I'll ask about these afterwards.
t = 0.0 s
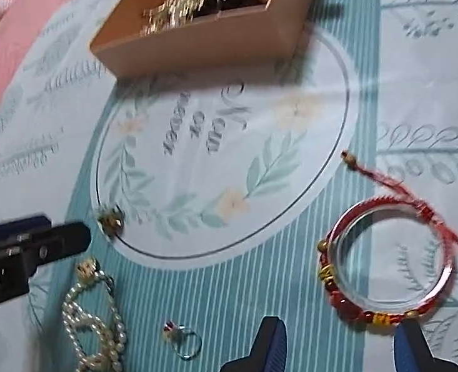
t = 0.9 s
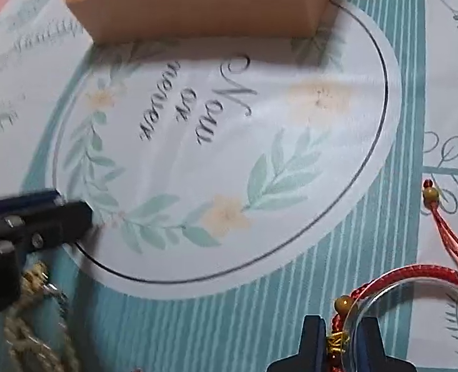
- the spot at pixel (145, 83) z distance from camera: 8.8 inches
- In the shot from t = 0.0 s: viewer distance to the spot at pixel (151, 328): 8.2 inches
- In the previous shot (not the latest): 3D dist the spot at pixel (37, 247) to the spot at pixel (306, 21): 9.2 inches
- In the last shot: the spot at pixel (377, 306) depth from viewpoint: 5.0 inches
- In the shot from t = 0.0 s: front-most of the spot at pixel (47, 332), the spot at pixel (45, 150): the spot at pixel (47, 332)
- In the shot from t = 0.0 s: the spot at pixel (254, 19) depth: 8.9 inches
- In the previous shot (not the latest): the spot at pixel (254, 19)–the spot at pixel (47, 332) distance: 10.1 inches
